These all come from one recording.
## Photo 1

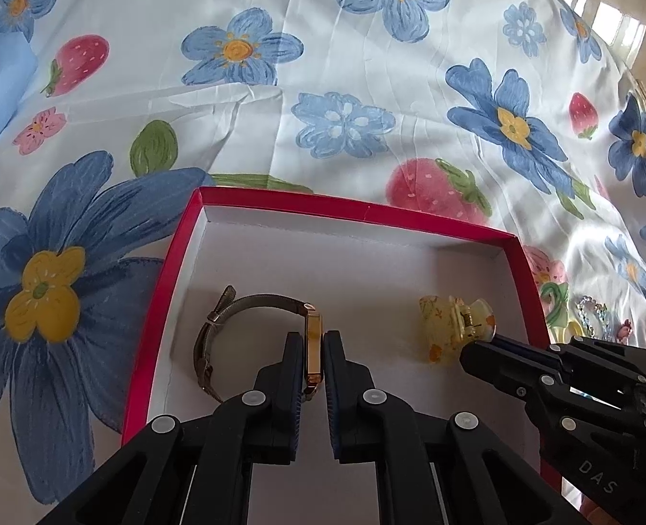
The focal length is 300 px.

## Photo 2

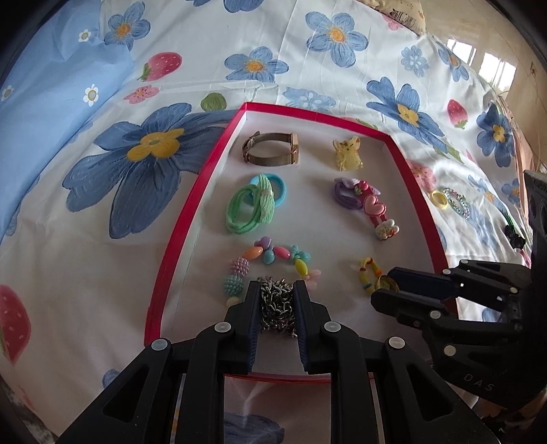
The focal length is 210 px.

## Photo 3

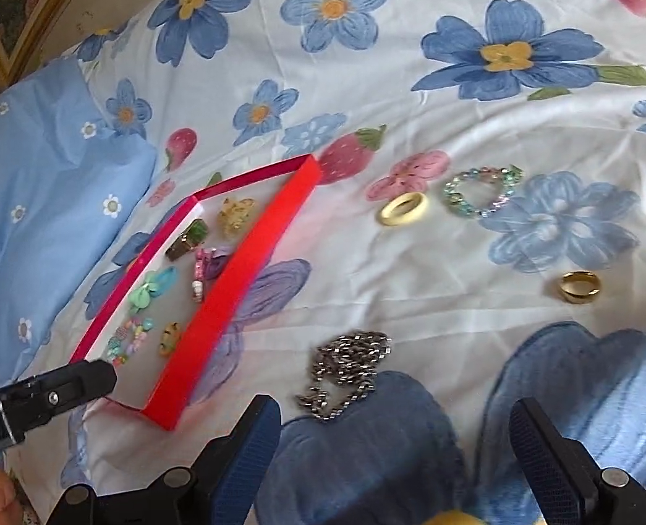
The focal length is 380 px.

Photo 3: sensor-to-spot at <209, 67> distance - 666 mm
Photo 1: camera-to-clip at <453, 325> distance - 128 mm
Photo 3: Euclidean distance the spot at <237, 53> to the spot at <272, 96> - 117 mm
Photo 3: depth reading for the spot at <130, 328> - 363 mm
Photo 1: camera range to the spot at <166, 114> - 239 mm
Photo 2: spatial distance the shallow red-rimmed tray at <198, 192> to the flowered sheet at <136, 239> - 73 mm
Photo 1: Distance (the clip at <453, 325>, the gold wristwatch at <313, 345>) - 67 mm
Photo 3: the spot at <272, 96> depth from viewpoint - 651 mm
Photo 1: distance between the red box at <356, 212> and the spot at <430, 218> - 48 mm
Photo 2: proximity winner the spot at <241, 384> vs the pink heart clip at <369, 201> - the spot at <241, 384>
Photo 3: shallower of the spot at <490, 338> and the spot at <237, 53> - the spot at <490, 338>
